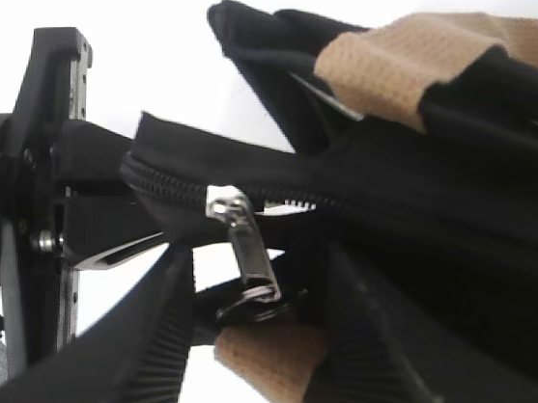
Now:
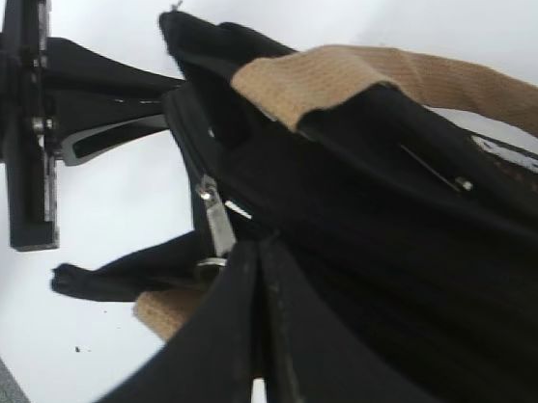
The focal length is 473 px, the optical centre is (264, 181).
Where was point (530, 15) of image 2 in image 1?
out of view
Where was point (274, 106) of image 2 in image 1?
[382, 85]
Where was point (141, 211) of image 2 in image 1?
hidden
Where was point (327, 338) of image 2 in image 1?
on the gripper
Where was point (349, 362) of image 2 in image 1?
on the gripper
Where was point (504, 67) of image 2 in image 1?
out of view
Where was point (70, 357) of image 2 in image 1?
out of view
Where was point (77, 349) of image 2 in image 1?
hidden
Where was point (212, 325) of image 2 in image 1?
on the gripper
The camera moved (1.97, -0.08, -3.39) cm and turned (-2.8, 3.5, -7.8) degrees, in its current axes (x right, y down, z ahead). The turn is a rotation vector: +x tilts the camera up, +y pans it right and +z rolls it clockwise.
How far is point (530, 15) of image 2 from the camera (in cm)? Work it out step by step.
Same point in image 1: out of view, so can't triangulate
Depth ≈ 28.7 cm
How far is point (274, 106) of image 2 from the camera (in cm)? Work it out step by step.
Same point in image 1: (382, 85)
Lens distortion: small
Corrected for the turn = (382, 85) rotated by (2.8, -3.5, 7.8) degrees = (366, 77)
Parallax in x = 366 − 274 = 92 px
Pixels from centre = 366 − 264 = 102 px
Depth = (focal length × move right − pixels from centre × move ahead) ÷ parallax = (473 × 1.97 − 102 × (-3.39)) ÷ 92 = (931.81 − (-345.78)) ÷ 92 = 1277.59 ÷ 92 = 13.9 cm
